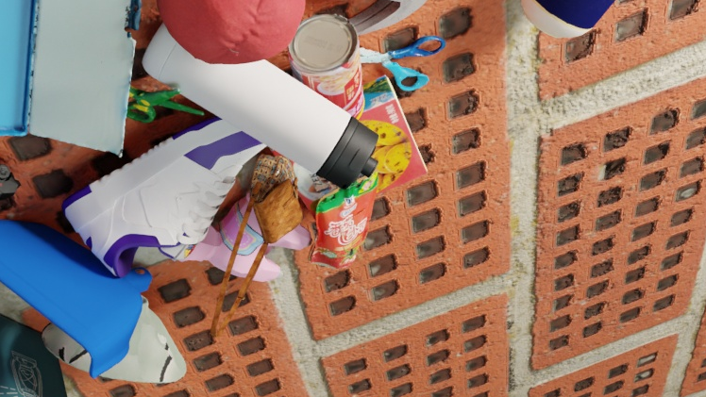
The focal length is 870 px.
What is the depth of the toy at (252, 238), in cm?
98.7
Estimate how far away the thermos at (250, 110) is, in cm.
80.5
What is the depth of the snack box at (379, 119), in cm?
96.0
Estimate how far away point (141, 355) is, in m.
0.962
